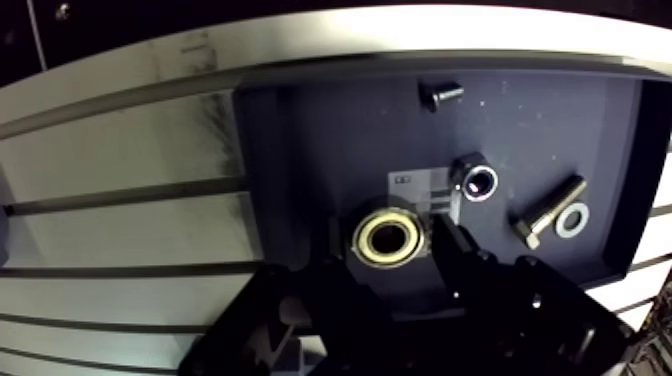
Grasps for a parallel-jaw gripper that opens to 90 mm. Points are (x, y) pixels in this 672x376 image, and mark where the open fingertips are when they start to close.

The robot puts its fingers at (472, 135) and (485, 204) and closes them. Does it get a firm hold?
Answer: Yes

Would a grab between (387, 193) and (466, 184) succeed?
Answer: No

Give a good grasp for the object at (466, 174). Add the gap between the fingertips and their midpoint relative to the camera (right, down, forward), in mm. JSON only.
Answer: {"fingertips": [[432, 175], [508, 173]], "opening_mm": 39, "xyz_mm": [69, -8, 168]}

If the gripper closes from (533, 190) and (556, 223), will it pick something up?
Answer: Yes

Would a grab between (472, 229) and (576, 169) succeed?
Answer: No

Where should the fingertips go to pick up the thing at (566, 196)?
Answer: [[542, 185], [556, 224]]

